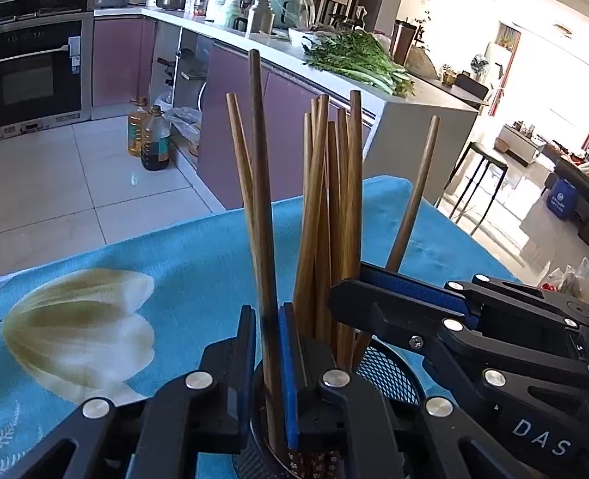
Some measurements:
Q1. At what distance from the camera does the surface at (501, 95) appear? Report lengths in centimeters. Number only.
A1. 456.5

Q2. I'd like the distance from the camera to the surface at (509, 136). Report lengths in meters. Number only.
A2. 3.722

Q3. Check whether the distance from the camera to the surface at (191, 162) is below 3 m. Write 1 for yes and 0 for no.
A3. 1

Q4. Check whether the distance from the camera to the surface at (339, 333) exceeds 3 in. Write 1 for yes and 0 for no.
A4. 1

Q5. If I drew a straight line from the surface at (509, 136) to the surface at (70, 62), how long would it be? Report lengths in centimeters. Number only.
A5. 488.2

